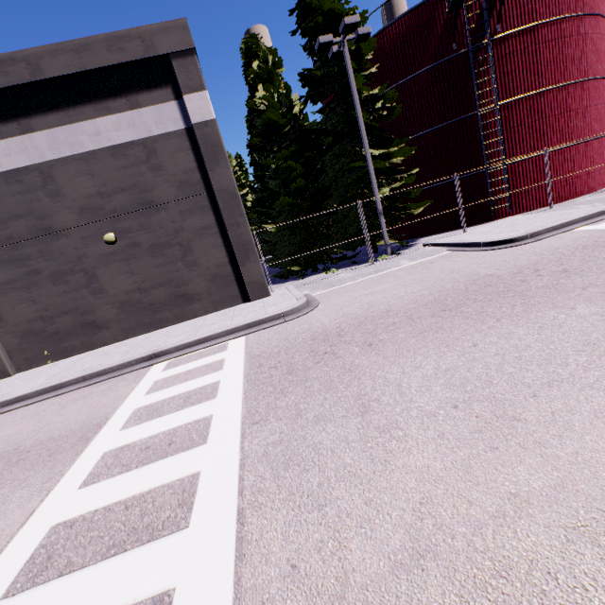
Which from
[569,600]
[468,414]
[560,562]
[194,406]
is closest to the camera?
[569,600]

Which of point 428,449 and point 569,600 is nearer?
point 569,600

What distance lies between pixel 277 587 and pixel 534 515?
2.09 metres

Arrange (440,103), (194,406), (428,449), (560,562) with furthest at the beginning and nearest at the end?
(440,103), (194,406), (428,449), (560,562)

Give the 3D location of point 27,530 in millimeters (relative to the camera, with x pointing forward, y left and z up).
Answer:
(3777, 3429, -2851)

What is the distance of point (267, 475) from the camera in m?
3.56

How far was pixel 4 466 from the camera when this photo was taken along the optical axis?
18.4 ft

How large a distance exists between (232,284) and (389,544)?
1200cm

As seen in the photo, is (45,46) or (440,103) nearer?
(45,46)

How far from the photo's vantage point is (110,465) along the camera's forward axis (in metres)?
4.66

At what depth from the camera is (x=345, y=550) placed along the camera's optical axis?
2500 mm

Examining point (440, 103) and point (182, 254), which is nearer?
point (182, 254)

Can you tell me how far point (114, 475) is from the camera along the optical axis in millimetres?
4391

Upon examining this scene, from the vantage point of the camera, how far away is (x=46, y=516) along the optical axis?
3934 mm

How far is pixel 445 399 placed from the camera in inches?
156

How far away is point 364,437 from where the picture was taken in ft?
12.2

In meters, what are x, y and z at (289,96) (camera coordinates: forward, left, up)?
(20.16, 0.85, 13.70)

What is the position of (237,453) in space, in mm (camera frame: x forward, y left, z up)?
(4090, 875, -2039)

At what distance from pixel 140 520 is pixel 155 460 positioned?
3.53 feet

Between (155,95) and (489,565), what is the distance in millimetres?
15458

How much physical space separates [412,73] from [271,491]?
2178cm

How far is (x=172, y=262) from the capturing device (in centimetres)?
1289

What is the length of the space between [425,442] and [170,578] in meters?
2.77
